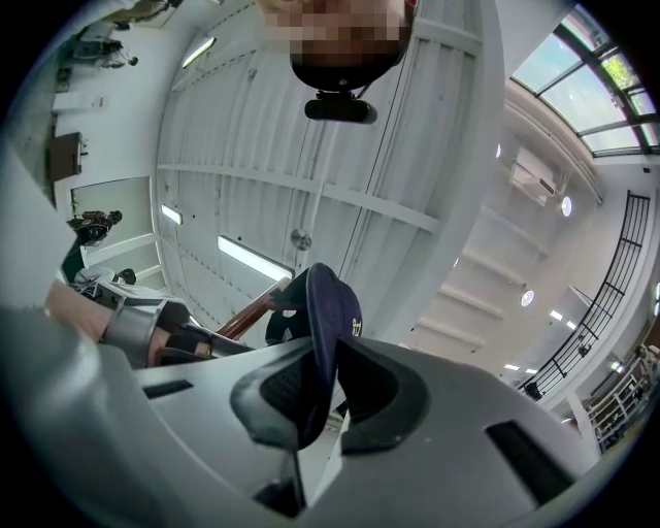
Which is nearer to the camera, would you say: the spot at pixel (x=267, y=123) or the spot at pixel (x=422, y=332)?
spot at pixel (x=267, y=123)

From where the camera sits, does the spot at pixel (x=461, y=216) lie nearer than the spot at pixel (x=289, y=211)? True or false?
true

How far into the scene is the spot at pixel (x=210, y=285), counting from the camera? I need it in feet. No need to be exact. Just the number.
9

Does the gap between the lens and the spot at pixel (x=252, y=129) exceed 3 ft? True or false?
true

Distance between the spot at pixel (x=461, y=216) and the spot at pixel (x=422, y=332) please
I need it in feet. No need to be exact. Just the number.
19

